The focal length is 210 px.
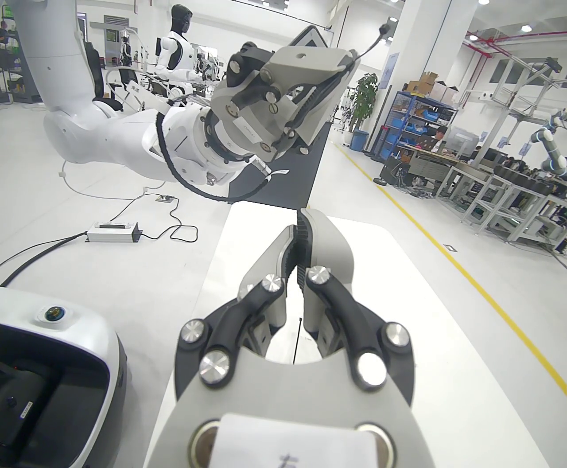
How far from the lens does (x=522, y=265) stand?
2.61 metres

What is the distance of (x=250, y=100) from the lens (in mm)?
142

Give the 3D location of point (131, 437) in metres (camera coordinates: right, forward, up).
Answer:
(-0.507, 0.581, -0.666)

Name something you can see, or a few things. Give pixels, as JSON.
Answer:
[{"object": "tie", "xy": [298, 341]}]

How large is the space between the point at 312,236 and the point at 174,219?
1779 mm

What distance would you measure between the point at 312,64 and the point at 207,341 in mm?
137

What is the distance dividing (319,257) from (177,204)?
1.98 metres

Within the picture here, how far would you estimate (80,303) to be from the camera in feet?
2.94

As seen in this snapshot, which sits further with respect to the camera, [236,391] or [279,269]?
[279,269]

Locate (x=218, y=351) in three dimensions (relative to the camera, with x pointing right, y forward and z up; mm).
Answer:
(-22, 61, -37)

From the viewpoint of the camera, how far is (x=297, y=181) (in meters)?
1.87

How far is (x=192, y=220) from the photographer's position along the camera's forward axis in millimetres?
1670

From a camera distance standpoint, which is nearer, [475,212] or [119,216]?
[119,216]

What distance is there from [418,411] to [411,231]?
2.70 meters

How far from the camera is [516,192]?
2.92 meters

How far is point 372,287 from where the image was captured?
0.54 m

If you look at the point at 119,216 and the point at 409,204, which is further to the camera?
the point at 409,204

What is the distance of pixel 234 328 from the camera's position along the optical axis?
6.8 centimetres
